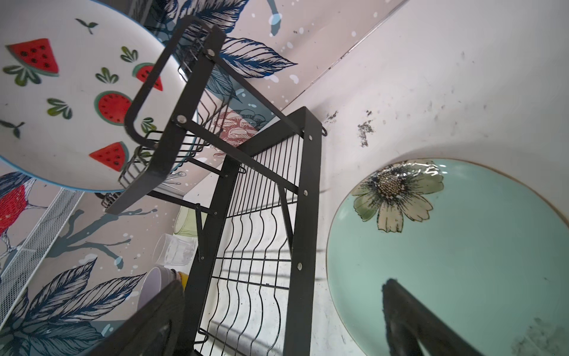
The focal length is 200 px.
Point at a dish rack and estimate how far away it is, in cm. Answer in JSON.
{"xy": [277, 304], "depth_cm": 31.5}
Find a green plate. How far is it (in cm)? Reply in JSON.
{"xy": [441, 225], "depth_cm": 20.6}
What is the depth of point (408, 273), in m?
0.21
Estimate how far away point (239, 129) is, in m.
0.67
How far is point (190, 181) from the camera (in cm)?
89.4
